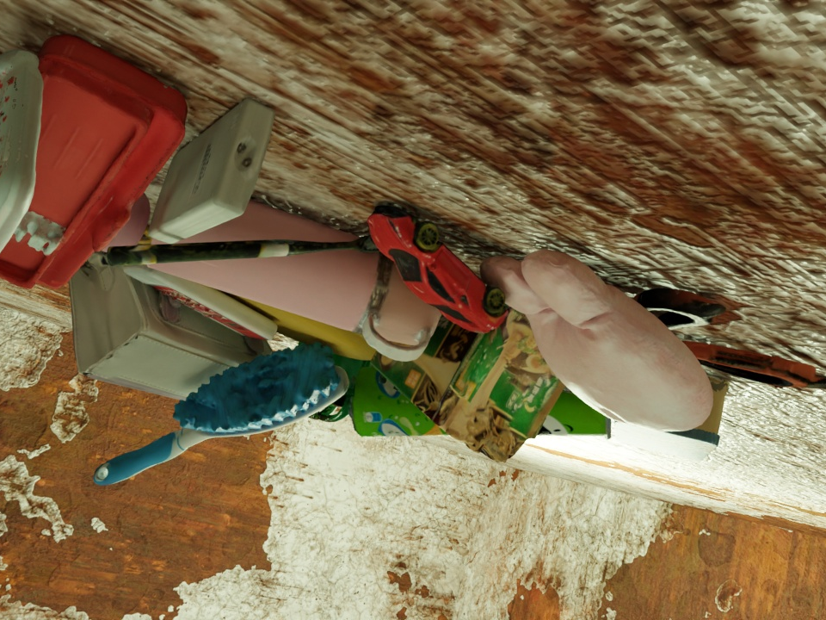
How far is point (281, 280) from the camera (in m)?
0.502
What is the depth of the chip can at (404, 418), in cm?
73.7
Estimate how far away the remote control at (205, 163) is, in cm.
42.7
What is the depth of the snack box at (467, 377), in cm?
60.2
